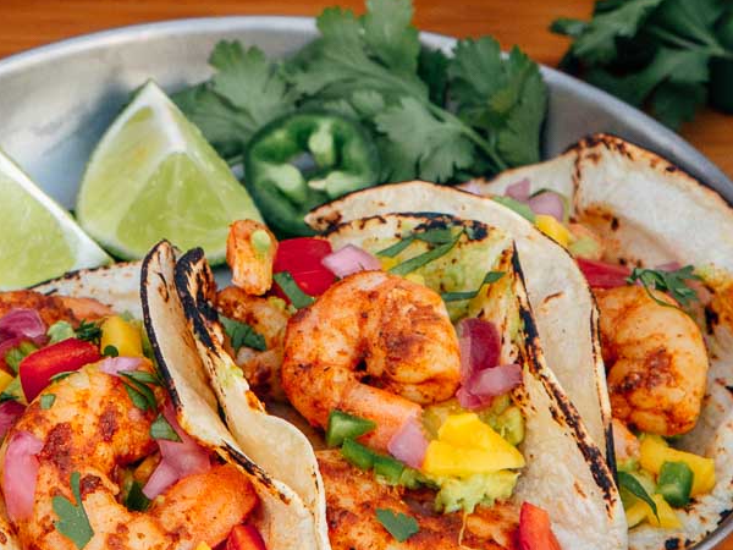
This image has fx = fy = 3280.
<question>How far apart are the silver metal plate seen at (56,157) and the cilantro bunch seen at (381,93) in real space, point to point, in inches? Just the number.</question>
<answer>3.1</answer>
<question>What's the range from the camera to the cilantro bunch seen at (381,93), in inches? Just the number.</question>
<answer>29.8</answer>
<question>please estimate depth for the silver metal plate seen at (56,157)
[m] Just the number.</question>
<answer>0.771</answer>
